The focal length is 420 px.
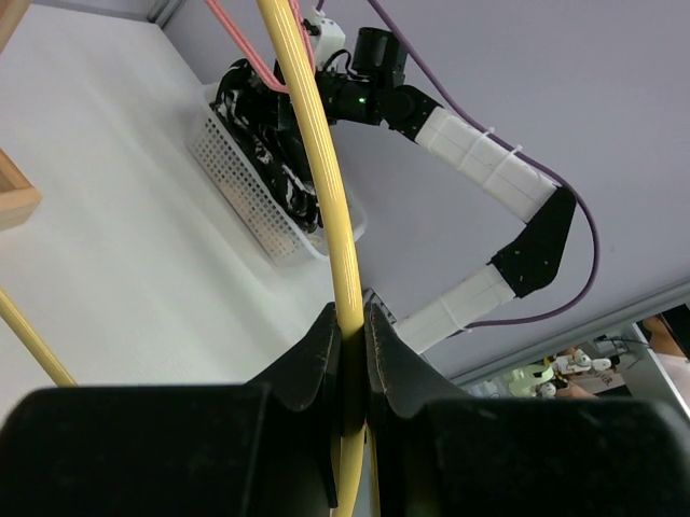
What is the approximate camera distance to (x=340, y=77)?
0.600 metres

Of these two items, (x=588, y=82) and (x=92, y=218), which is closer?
(x=92, y=218)

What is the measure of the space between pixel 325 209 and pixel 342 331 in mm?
35

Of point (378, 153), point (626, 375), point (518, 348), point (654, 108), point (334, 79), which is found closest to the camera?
point (334, 79)

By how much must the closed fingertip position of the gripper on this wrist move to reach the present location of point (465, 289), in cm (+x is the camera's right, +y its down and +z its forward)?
(14.9, 2.0, 40.1)

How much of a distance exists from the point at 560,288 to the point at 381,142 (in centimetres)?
45.2

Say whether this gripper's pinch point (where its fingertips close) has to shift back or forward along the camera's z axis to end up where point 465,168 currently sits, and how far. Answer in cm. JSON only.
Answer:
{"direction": "forward", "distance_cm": 38.1}

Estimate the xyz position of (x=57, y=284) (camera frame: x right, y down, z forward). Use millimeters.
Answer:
(-314, 28, 446)

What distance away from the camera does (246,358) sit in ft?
1.953

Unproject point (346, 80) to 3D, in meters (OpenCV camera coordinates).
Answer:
(-0.006, -0.253, 0.592)

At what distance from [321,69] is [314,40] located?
0.142ft

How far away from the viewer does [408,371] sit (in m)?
0.089

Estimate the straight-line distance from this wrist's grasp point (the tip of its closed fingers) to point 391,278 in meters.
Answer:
0.799

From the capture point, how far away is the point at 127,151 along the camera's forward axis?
0.615 m

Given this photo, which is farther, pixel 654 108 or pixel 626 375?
pixel 626 375

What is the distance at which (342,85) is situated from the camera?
589 mm

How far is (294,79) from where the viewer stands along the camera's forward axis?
97mm

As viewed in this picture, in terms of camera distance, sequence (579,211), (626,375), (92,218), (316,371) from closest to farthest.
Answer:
(316,371), (92,218), (579,211), (626,375)

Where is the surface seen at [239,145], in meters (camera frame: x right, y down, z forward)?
(-0.168, -0.172, 0.637)

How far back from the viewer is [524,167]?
498 millimetres

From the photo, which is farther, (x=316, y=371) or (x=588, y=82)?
(x=588, y=82)

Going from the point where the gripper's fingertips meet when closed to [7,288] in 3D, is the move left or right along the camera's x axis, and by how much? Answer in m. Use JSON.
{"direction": "left", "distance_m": 0.339}

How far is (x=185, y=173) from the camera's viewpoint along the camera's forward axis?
2.253 feet

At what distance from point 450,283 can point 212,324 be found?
51.7 centimetres

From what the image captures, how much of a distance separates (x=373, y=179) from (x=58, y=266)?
57.9 centimetres

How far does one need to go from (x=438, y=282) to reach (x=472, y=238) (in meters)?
0.125

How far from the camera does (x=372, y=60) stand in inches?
21.91
